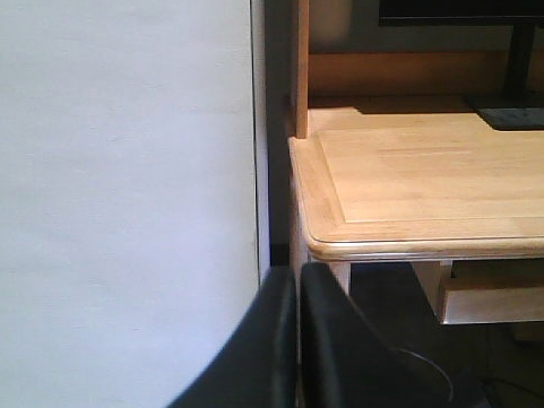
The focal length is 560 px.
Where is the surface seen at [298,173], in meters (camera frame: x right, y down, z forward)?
(0.034, -0.039, 0.719)

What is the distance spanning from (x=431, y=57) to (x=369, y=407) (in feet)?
3.321

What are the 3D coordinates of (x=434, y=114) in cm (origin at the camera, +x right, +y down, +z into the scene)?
(27.2, -14.9, 92.0)

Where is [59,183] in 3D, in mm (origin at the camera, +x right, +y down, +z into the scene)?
(-311, -31, 838)

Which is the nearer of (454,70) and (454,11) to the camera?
(454,11)

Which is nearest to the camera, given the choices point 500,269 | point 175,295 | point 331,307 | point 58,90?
point 331,307

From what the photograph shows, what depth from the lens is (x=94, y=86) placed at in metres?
0.776

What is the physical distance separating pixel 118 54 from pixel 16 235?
1.067 ft

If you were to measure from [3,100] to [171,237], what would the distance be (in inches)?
12.04

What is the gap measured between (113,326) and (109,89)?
0.397 metres

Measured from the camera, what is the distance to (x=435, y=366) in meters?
1.445

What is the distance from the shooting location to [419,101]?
987mm

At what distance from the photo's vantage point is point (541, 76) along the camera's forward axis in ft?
3.358

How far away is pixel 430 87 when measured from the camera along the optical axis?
1.021 meters

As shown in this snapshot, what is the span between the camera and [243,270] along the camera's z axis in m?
0.916

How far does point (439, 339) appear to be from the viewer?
1525mm

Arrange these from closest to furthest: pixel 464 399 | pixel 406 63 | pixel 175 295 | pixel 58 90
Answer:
pixel 58 90 → pixel 175 295 → pixel 406 63 → pixel 464 399

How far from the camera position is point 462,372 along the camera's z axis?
1.417 m

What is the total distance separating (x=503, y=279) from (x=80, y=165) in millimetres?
588

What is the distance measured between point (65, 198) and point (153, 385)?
1.222ft

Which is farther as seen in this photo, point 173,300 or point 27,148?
point 173,300

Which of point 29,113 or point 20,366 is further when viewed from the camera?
point 20,366

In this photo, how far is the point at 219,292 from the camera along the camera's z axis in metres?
0.932
